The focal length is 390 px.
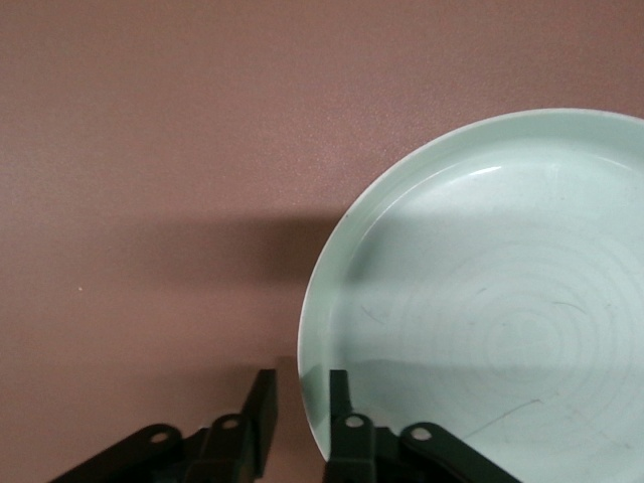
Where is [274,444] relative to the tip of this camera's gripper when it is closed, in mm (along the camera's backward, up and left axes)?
(-16, -30, 13)

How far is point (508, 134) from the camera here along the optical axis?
0.479 feet

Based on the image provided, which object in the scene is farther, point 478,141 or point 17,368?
point 17,368

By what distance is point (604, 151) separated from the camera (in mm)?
145

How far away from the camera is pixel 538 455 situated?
164 millimetres

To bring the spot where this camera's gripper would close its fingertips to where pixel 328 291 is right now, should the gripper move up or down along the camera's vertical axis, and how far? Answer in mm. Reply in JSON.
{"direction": "up", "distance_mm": 44}

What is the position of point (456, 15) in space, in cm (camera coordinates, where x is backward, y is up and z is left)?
(-14.7, 8.8, -5.0)

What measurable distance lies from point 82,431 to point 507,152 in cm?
22.7

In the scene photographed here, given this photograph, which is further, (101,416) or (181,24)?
(101,416)

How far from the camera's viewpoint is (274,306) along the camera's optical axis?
0.170 meters

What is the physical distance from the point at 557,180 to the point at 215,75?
0.466ft

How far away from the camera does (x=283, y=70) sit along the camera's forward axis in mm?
156

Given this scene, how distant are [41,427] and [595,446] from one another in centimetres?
25.2

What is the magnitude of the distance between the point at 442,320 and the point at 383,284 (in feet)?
0.094

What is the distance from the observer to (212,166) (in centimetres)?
16.4

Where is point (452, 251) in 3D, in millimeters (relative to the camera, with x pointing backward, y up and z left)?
(-157, -2, -51)

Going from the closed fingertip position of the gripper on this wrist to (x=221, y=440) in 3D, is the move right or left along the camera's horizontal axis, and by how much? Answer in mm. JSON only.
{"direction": "left", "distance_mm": 19}

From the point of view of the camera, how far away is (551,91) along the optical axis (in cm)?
14.8

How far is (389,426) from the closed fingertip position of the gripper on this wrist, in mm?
41

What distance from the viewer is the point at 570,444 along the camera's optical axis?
163 mm

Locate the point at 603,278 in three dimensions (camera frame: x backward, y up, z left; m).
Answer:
(-0.153, -0.013, -0.110)

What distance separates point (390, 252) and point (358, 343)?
4.1cm

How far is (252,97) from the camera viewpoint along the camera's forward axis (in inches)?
6.26

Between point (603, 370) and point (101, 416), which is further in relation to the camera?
point (101, 416)
